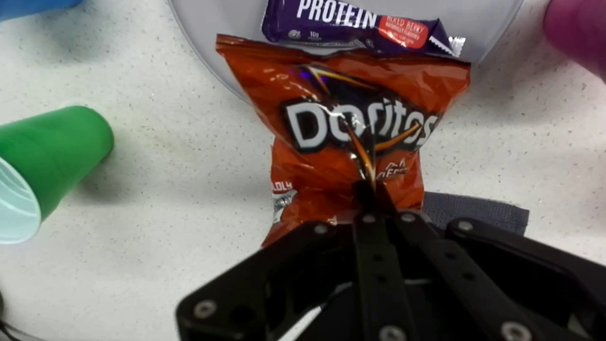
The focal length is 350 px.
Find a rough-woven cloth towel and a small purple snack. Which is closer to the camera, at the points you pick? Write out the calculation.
Rough-woven cloth towel: pixel (447, 207), depth ≈ 33.6 cm
Small purple snack: pixel (314, 22), depth ≈ 24.8 cm
Comparison: 24.8 < 33.6
Closer to the camera: small purple snack
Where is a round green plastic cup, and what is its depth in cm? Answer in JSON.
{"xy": [55, 143], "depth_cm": 27.5}
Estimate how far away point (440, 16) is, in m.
0.261
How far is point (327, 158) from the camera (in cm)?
14.4
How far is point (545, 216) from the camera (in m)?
0.336
